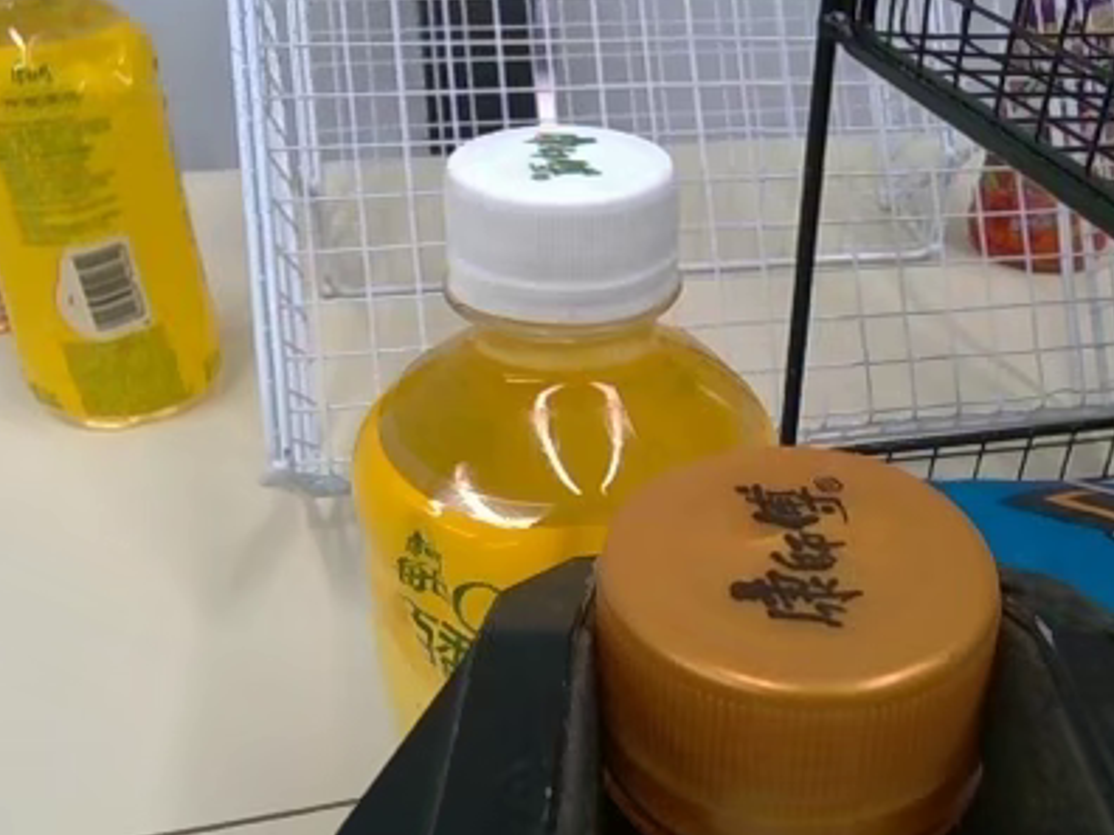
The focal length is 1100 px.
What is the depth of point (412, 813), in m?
0.063
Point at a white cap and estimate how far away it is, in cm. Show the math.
Position in the image: (558, 215)
Opposite edges: (445, 226), (676, 226)
Size in the image = 676 - 445 = 231 px
Actual size ~ 2.8 cm
Depth = focal length * actual size / size in the image = 1100 * 2.8 / 231 = 13.3 cm
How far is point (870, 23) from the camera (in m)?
0.201
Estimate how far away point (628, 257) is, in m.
0.131
